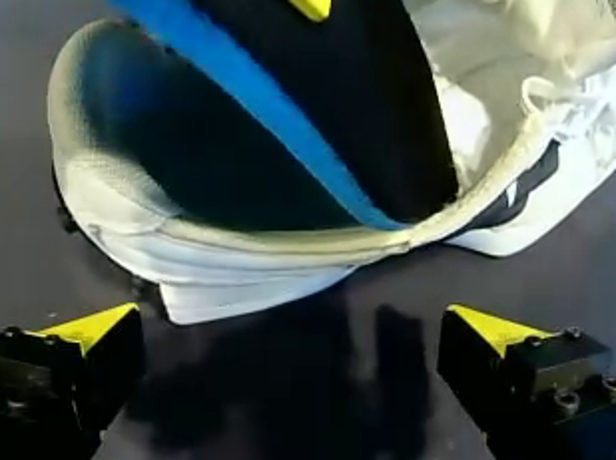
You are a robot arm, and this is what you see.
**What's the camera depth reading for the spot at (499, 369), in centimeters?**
The camera is 7.6 cm from the spot at (499, 369).

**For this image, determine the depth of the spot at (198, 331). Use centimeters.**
Around 17.8 cm.

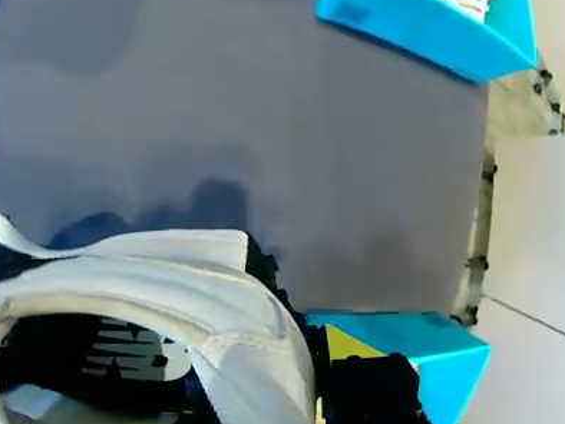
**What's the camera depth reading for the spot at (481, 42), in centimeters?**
The camera is 28.5 cm from the spot at (481, 42).

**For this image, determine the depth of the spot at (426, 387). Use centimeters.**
Around 41.7 cm.

